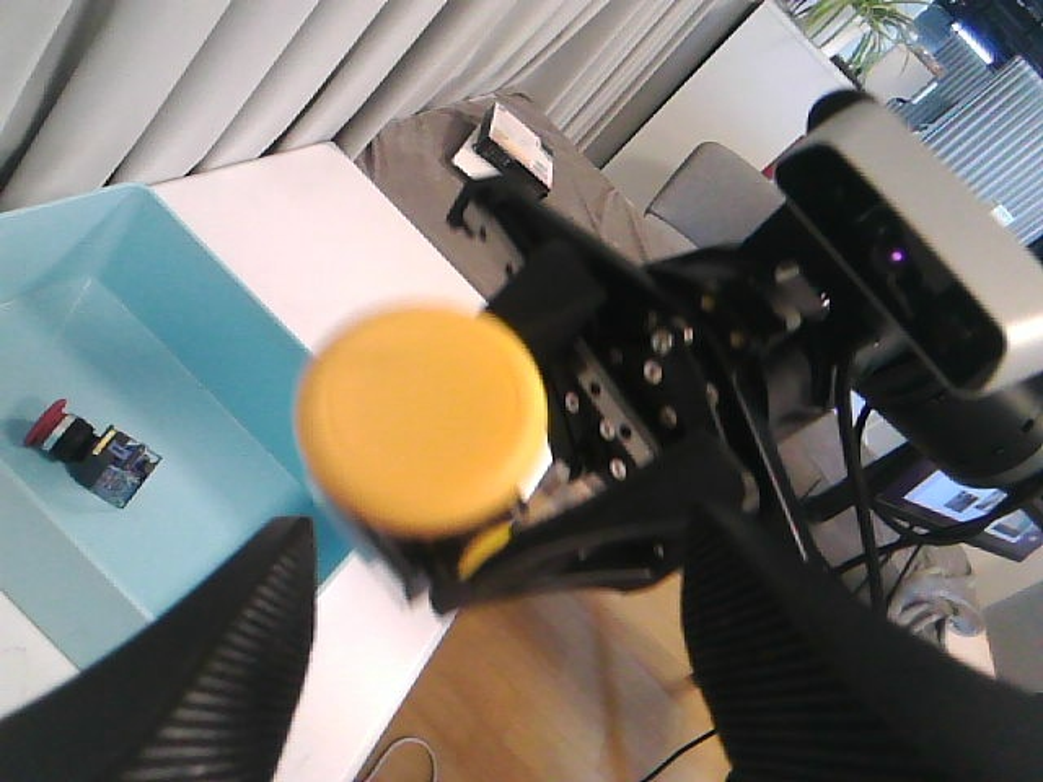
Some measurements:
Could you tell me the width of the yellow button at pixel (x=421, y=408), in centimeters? 5.2
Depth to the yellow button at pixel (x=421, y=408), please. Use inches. 6.6
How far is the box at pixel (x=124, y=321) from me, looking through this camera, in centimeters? 64.5
